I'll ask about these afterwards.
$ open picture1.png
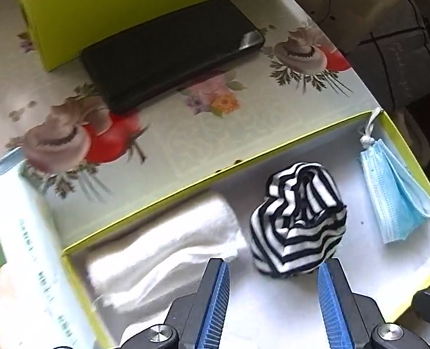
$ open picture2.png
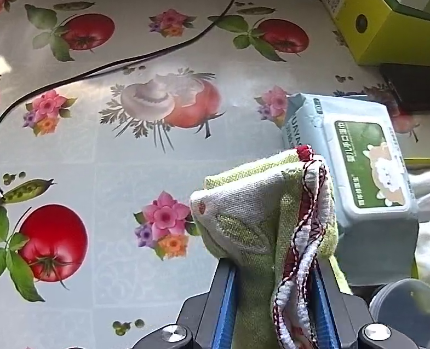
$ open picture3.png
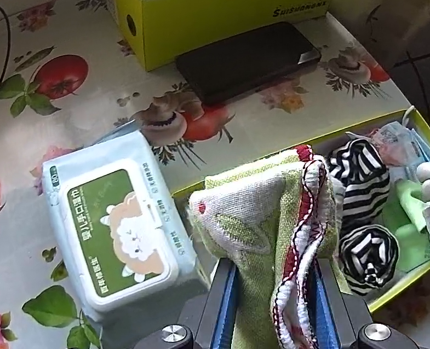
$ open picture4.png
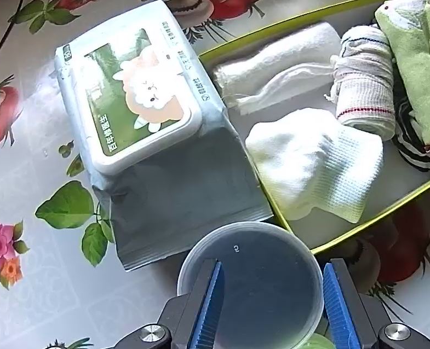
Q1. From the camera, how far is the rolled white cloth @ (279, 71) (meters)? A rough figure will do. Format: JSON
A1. {"result_m": 0.23}

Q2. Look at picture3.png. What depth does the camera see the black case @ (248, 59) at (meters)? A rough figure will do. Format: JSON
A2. {"result_m": 0.36}

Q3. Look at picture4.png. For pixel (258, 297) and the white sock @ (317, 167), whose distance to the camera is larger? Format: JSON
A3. {"result": "white sock @ (317, 167)"}

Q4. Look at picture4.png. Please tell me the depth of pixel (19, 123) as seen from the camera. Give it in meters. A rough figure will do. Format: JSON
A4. {"result_m": 0.27}

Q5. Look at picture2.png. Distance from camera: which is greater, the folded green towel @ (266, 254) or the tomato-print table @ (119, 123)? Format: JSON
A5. {"result": "tomato-print table"}

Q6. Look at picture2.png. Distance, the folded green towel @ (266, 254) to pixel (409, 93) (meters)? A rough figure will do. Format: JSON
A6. {"result_m": 0.37}

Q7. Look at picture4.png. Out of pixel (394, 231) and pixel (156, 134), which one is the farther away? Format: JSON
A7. {"result": "pixel (394, 231)"}

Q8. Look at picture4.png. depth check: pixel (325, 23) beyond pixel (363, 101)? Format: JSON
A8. {"result": true}

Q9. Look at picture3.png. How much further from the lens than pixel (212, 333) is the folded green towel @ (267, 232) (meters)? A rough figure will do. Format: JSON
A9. {"result_m": 0.03}

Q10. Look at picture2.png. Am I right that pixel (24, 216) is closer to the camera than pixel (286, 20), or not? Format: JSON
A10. {"result": true}

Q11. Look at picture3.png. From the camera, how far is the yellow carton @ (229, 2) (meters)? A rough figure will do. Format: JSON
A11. {"result_m": 0.33}

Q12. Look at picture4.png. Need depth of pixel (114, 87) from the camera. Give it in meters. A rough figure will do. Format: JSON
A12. {"result_m": 0.19}

